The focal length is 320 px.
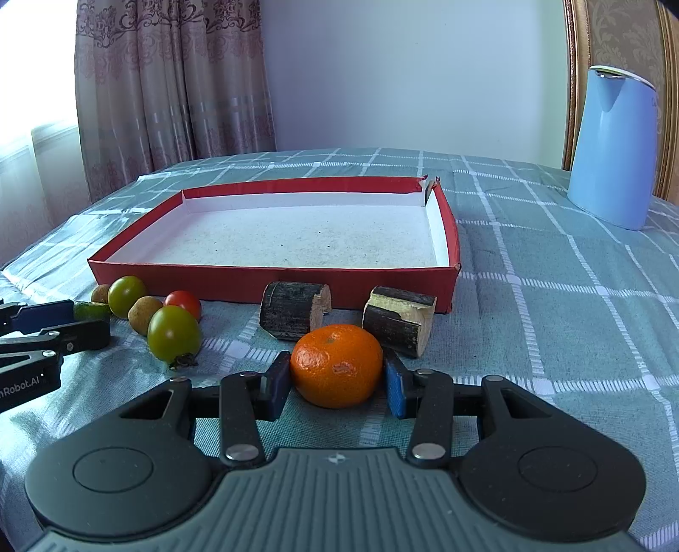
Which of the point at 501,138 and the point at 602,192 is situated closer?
the point at 602,192

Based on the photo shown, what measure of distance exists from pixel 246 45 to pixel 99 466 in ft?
5.24

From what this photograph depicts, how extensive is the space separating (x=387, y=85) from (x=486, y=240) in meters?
1.04

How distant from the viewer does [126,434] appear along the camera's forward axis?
5.4 cm

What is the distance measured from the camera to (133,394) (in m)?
0.15

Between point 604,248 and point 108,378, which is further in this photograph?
point 604,248

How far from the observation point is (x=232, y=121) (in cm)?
122.7

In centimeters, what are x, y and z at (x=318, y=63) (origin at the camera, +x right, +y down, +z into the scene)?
(-8.0, -92.5, 110.0)

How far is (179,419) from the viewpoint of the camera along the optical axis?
0.219 feet

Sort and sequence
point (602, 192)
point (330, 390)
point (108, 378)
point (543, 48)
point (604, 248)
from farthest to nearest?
point (543, 48) > point (602, 192) > point (604, 248) > point (108, 378) > point (330, 390)

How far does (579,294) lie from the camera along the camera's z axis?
209 millimetres

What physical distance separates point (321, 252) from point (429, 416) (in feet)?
0.74

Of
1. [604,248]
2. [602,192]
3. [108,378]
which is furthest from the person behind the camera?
[602,192]

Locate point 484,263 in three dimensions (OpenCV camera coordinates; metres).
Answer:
(0.127, -0.017, 0.254)

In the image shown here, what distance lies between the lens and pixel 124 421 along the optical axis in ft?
0.19

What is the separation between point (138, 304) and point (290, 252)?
14.3 centimetres

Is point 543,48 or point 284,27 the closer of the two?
point 543,48

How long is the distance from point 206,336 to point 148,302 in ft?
0.17

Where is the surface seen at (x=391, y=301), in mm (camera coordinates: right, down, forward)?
(30, 10, 174)

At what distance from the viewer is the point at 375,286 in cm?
18.4

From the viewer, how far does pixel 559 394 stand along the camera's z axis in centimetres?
13.9

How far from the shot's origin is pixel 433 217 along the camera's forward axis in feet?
1.01

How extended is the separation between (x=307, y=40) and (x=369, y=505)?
1.48 meters
